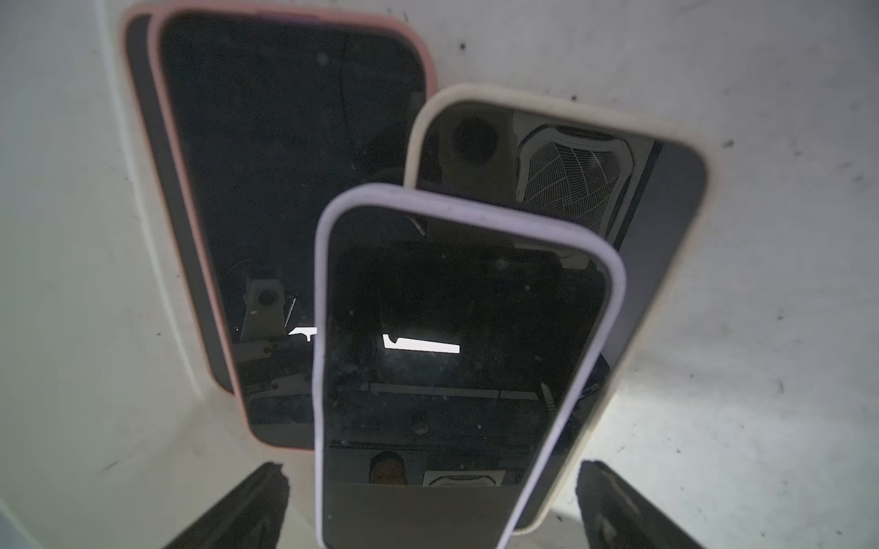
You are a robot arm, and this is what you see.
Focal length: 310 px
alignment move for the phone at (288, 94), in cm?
Left 3.9cm, up 9.4cm.
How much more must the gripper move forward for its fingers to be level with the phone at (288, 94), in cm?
2.9cm.
